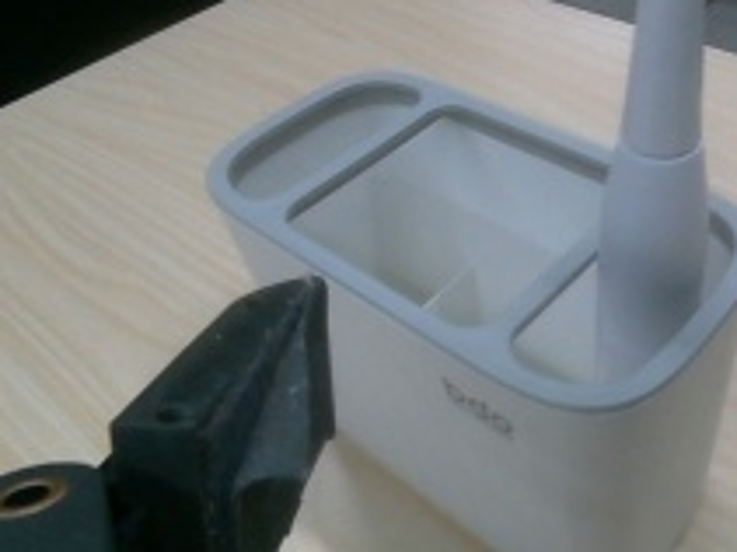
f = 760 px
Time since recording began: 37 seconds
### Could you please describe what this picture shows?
A white holder with a grey rim and several compartments stands on a light wood-grain surface, with a grey-white handle upright in one compartment and a dark gripper jaw in the foreground.

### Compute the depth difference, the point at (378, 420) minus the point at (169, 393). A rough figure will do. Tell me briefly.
Measured from the camera, the point at (378, 420) sits behind the point at (169, 393) by 17 cm.

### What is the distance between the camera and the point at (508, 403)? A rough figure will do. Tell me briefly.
Measured from the camera, the point at (508, 403) is 16 cm away.

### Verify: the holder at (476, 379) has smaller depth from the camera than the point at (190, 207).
Yes

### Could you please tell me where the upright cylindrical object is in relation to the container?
It is in the compartment on the right side of the container.

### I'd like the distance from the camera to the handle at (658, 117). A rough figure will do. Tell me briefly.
Seen from the camera, the handle at (658, 117) lies at a depth of 13 cm.

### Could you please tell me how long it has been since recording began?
37 seconds

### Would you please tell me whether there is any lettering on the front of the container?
Yes, there is some dark lettering on its front.

